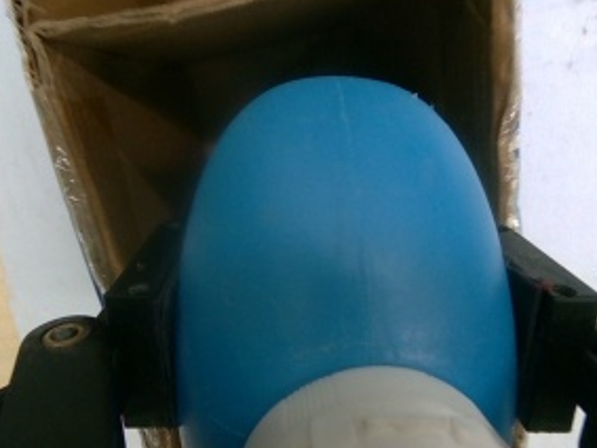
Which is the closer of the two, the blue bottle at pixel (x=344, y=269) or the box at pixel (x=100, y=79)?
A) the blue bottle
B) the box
A
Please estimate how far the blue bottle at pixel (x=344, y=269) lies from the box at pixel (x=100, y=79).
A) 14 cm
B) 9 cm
B
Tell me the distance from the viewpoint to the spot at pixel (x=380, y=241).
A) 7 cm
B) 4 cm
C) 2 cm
A
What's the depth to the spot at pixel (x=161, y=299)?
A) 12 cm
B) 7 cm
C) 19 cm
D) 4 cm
B
